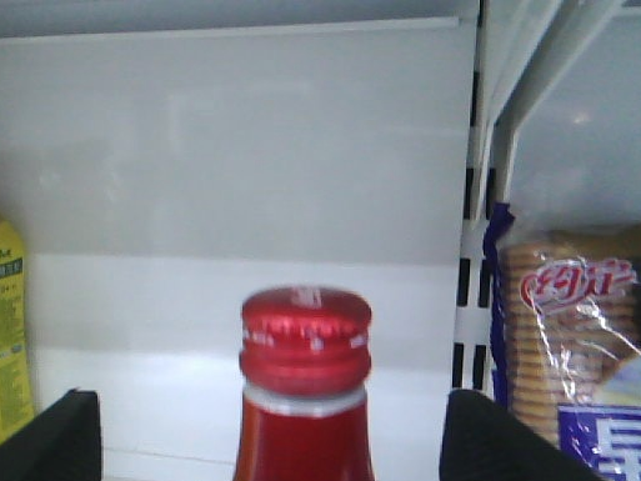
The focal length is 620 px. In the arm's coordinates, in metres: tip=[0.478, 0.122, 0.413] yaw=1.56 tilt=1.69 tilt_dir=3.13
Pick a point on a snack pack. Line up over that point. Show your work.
Snack pack: at (582, 324)
Spot straight below the gripper: (273, 434)
Error right in the image ≈ 0.132 m
Error up in the image ≈ 0.140 m
Image right, in the arm's axes = (cos(yaw), sin(yaw)) = (cos(1.56), sin(1.56)) = (0.011, 1.000)
Image up, in the arm's axes = (-sin(yaw), cos(yaw)) = (-1.000, 0.011)
Move = error right · image right + error up · image up = 0.132 · (0.011, 1.000) + 0.140 · (-1.000, 0.011) = (-0.139, 0.134) m
Target = tip + move = (0.478, 0.122) + (-0.139, 0.134) = (0.339, 0.256) m
Distance to move = √((-0.139)² + 0.134²) = 0.193 m
Lined up before moving (within 0.02 m)? 0.193 ≥ 0.02, so no
